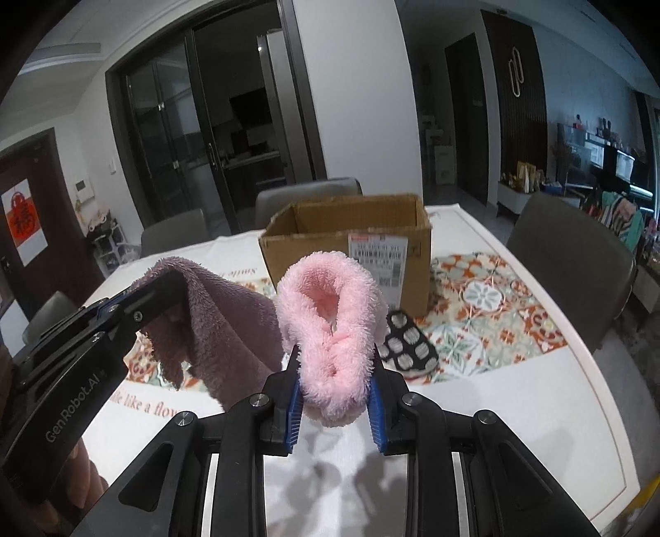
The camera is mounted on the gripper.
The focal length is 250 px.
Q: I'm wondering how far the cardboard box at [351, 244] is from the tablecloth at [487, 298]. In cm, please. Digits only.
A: 25.4
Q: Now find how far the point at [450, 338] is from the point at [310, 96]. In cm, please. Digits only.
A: 141.7
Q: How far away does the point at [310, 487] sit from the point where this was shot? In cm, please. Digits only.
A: 19.8
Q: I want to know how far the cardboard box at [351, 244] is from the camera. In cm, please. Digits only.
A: 30.9
